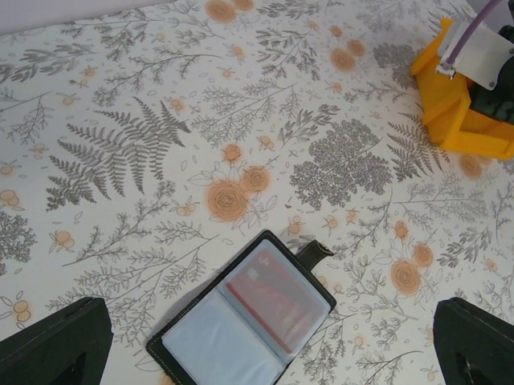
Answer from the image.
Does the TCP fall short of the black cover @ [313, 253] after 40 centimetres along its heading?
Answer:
Nope
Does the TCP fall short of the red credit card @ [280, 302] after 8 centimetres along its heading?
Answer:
Yep
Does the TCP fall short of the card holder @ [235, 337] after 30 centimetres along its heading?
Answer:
Nope
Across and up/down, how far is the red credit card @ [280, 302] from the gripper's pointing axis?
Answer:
Right: 0.9 centimetres, down: 16.2 centimetres
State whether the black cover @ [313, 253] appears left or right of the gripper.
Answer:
Right
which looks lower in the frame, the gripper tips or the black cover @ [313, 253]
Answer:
The gripper tips
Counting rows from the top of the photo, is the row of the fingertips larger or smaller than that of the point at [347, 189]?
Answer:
Larger
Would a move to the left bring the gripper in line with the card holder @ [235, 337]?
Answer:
Yep
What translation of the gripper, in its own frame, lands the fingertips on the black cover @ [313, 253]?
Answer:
Right: 4.4 centimetres, down: 13.8 centimetres, forward: 22.9 centimetres
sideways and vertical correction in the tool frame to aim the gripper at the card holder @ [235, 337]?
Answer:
Left: 3.1 centimetres, down: 17.3 centimetres
